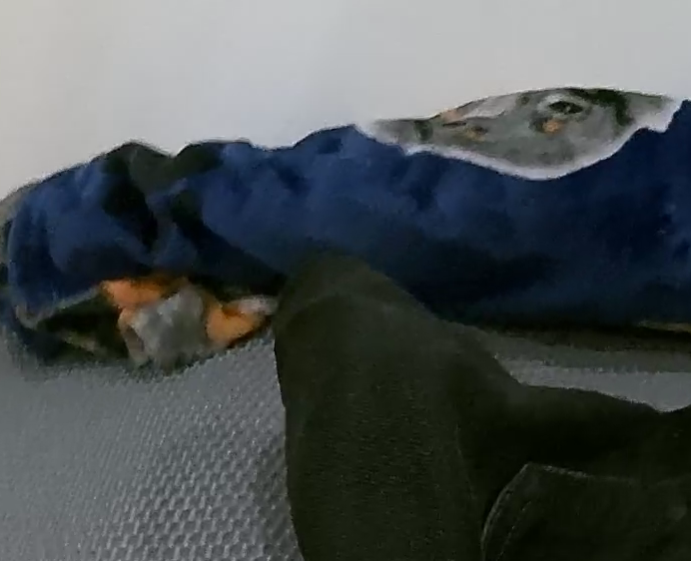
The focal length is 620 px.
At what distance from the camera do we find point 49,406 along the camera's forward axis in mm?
248

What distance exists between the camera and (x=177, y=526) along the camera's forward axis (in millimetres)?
191

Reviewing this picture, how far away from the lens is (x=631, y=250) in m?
0.230

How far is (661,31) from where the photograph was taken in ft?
0.960

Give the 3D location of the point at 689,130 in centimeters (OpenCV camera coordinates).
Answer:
(14.4, -7.3, 23.5)

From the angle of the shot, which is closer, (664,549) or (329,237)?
(664,549)

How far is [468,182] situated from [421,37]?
12.1 centimetres

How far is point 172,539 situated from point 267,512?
34 millimetres

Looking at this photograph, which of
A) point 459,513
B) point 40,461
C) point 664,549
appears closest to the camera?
point 459,513

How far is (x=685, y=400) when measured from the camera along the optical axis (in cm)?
22.9

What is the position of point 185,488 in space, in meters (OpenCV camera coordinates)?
(-0.059, 0.071, 0.206)

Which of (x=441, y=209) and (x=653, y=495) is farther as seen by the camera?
(x=441, y=209)

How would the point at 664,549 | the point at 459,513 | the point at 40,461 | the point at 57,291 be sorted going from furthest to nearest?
the point at 57,291 > the point at 40,461 > the point at 664,549 > the point at 459,513

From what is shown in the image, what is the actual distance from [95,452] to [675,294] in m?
0.245

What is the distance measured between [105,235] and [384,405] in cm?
18.7

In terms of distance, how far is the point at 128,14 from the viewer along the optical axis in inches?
12.63

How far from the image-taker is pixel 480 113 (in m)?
0.275

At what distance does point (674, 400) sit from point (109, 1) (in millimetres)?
361

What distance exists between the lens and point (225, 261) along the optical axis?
0.261 metres

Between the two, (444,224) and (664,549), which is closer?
(664,549)

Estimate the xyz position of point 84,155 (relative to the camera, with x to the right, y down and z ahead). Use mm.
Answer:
(-164, -85, 362)

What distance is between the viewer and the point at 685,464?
0.523 feet

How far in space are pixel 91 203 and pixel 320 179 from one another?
0.344 ft
